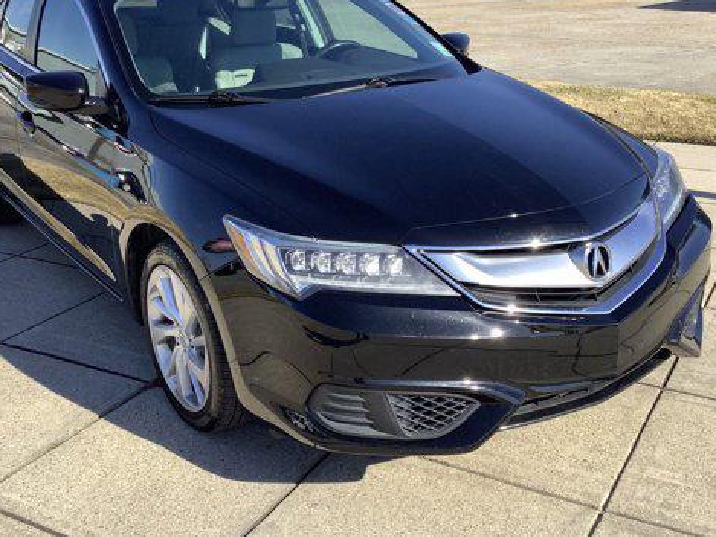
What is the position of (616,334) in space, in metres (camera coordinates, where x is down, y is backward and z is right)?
(0.20, -2.94, 0.79)

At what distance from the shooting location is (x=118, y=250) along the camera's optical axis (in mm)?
3771

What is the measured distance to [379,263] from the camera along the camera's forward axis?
282cm

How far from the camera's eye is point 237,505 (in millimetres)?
3166

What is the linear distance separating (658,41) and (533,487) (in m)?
11.9

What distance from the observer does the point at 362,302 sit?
278 centimetres

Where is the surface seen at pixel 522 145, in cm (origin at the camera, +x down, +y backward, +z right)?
(-44, -339, 59)

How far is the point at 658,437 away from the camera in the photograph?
11.5 ft

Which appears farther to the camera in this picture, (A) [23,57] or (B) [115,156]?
(A) [23,57]

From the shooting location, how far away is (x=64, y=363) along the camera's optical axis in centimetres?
417

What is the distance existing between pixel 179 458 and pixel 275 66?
170 cm

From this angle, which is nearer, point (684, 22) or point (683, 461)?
point (683, 461)

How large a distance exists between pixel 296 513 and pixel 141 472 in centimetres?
62

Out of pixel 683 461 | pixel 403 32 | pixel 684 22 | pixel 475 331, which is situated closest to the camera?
pixel 475 331

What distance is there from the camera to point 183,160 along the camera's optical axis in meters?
3.30

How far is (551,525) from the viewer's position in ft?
9.94

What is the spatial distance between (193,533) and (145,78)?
1805 mm

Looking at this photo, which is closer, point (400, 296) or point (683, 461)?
point (400, 296)

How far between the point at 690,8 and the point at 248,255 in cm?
1733

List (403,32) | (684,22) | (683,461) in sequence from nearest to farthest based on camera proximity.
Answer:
(683,461), (403,32), (684,22)

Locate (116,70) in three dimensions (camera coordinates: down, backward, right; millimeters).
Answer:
(-799, -3797, -975)

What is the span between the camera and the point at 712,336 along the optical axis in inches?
167

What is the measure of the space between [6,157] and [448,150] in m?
2.85
